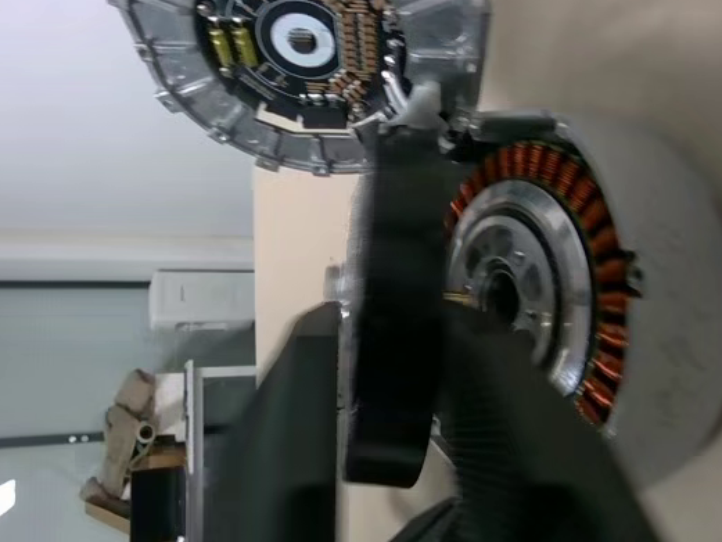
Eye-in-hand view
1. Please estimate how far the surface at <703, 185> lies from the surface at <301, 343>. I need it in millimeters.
Somewhere around 86 mm.
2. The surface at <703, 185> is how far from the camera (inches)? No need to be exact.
Estimated at 4 in.
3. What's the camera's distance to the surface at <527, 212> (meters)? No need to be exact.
Around 0.13 m.
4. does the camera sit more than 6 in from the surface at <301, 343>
no
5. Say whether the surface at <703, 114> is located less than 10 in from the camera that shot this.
yes
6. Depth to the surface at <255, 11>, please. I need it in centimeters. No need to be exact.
It's about 13 cm away.
